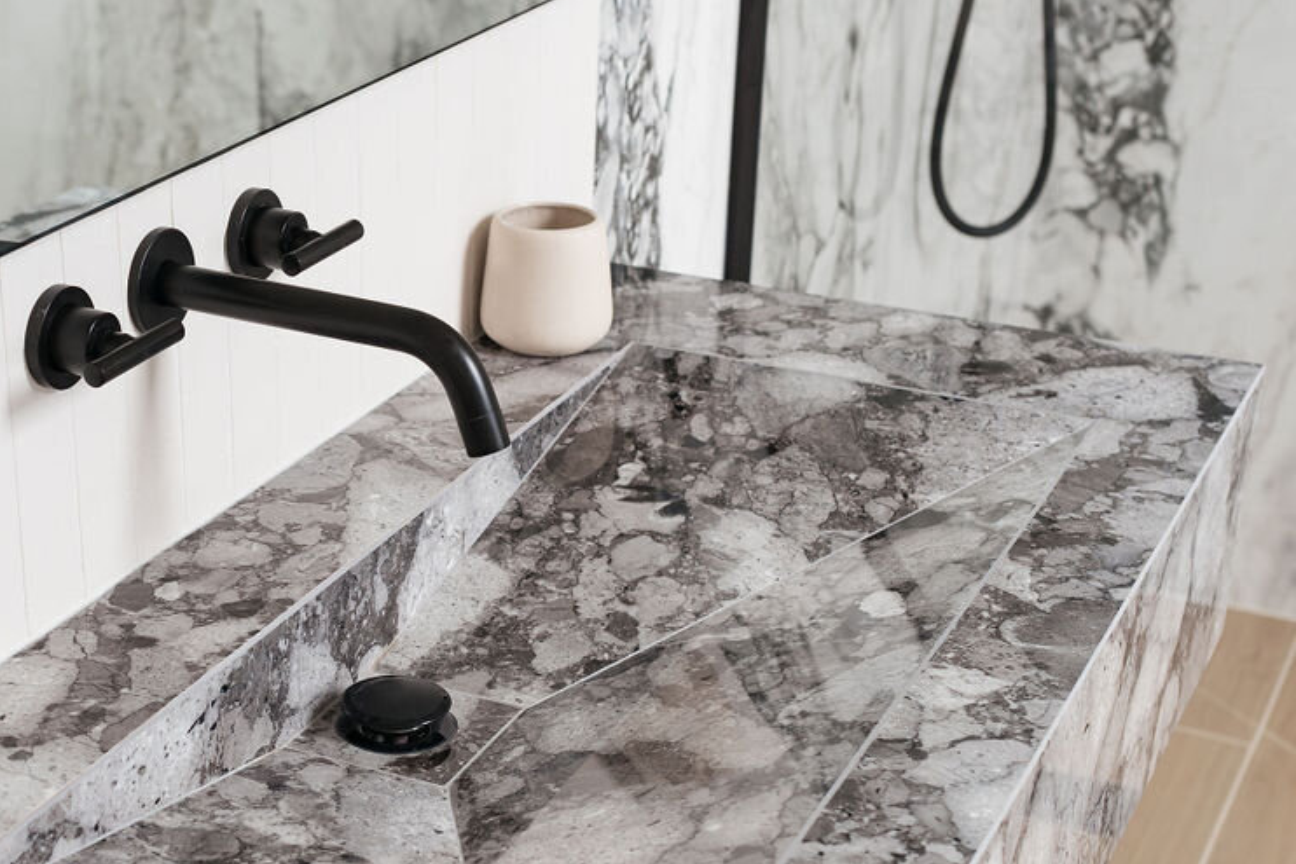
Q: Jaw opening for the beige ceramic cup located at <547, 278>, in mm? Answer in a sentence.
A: The width across the beige ceramic cup located at <547, 278> works out to 77 millimeters.
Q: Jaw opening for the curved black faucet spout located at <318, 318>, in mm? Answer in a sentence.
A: The width across the curved black faucet spout located at <318, 318> works out to 24 millimeters.
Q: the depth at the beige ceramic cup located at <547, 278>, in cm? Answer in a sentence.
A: From the lens, the beige ceramic cup located at <547, 278> is about 218.8 centimeters away.
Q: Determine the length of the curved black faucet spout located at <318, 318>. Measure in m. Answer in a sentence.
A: Based on the photo, the length of the curved black faucet spout located at <318, 318> is estimated at 0.187 meters.
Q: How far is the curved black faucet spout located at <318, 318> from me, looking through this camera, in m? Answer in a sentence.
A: The depth of the curved black faucet spout located at <318, 318> is 1.774 meters.
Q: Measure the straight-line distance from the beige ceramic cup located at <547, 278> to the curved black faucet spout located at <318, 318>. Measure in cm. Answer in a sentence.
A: In the real scene, the beige ceramic cup located at <547, 278> and the curved black faucet spout located at <318, 318> are separated by 43.8 centimeters, point to point.
